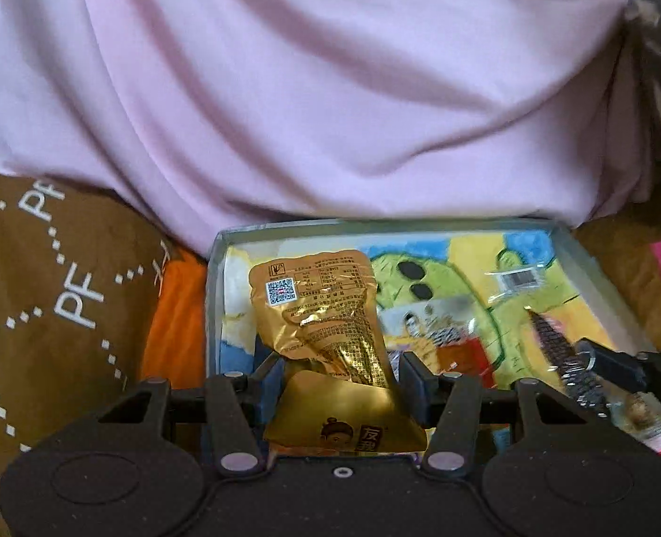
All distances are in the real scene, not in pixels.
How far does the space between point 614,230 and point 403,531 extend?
0.415m

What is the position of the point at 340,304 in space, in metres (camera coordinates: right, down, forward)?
(0.004, 0.016, 0.156)

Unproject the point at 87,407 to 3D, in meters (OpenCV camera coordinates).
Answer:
(-0.126, 0.070, 0.139)

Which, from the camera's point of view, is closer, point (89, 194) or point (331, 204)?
point (89, 194)

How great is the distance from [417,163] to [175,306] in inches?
8.92

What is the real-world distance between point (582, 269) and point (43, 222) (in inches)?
17.98

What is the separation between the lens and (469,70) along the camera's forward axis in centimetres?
25.5

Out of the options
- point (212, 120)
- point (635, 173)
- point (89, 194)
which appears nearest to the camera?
point (89, 194)

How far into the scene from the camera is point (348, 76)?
0.822ft

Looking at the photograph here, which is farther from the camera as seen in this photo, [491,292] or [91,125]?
[491,292]

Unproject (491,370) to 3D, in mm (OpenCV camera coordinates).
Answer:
(116, 73, 228)

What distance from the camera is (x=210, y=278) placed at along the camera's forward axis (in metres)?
0.236

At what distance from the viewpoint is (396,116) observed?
267 mm

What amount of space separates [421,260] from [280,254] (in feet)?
0.405

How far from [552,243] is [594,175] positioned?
0.123 metres

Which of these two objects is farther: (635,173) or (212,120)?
(635,173)

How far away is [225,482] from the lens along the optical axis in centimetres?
5.3

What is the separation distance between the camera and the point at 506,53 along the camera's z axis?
0.259 meters

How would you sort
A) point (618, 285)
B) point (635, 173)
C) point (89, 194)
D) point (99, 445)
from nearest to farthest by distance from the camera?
point (99, 445) → point (89, 194) → point (618, 285) → point (635, 173)

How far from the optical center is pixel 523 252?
328 millimetres

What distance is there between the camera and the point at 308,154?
258 mm

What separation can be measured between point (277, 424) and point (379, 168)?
0.711 feet

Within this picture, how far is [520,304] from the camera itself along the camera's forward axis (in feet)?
0.940
